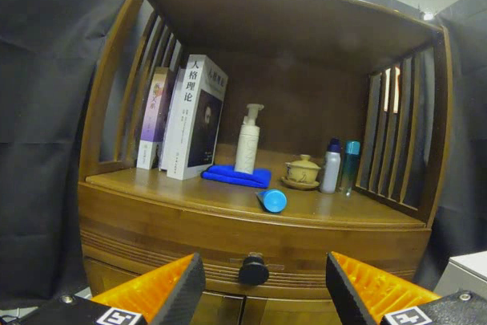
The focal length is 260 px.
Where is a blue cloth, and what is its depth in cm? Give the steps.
Location: (220, 172)
Edge pixels: (204, 172), (270, 179)
Span in pixels = √((270 - 204)² + (179 - 172)²) = 66 px
True span ≈ 13.6 cm
Depth = focal length × true span / span in pixels = 260 × 13.6 / 66 = 53.6 cm
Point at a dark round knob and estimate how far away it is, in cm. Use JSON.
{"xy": [252, 274], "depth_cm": 27.9}
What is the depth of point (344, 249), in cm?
32.6
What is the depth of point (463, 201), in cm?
94.5
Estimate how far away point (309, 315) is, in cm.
31.7
